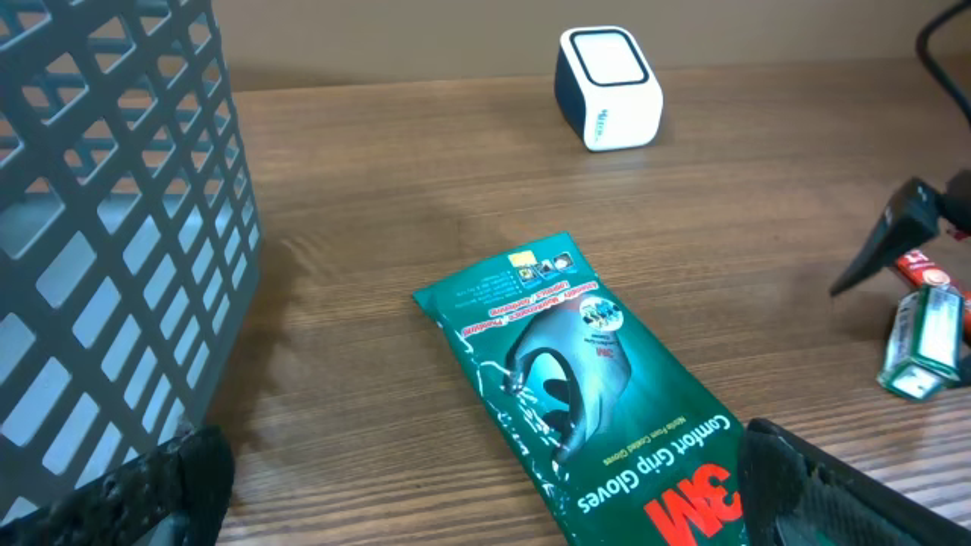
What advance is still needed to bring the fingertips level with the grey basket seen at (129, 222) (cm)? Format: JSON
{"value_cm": 11.2}
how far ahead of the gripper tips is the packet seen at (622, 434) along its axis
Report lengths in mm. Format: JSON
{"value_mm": 147}
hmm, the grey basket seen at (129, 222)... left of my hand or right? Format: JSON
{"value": "left"}
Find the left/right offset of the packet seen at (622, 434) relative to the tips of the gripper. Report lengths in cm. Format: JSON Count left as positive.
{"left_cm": -8.0}
